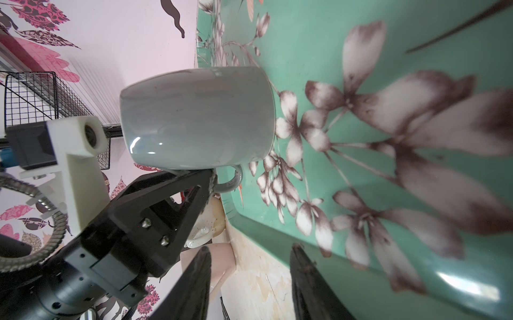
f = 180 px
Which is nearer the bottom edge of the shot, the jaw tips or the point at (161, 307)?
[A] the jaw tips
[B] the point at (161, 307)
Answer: [B]
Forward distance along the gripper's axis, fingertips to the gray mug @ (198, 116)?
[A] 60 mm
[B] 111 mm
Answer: [A]
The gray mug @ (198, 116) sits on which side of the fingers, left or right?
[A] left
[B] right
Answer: [A]
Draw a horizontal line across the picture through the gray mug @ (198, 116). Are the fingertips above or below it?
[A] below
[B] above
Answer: [A]
